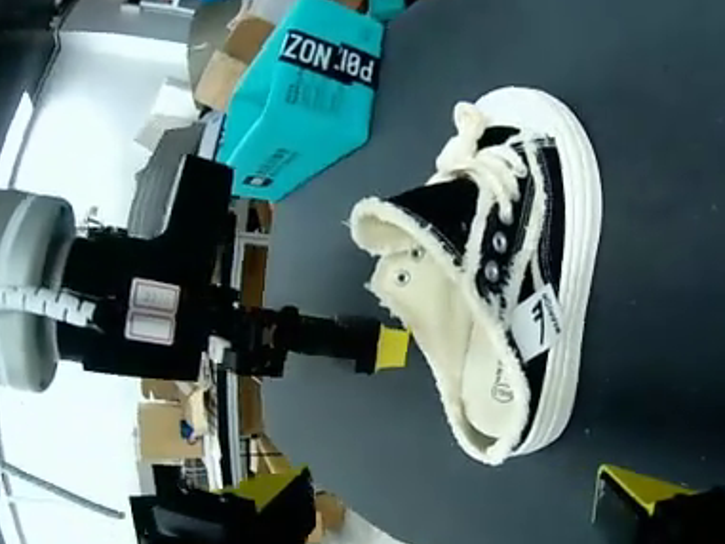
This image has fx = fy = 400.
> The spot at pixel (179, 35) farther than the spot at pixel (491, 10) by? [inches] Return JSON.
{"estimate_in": 104.0}
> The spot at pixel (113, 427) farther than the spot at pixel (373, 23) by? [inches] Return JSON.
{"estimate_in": 80.0}
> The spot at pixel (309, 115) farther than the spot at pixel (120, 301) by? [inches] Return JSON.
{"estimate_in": 12.0}
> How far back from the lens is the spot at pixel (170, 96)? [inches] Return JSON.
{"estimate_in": 114.0}
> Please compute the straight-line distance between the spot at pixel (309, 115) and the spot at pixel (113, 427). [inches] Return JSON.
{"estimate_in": 124.6}
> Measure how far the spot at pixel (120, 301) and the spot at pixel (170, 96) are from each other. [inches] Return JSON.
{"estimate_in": 137.8}
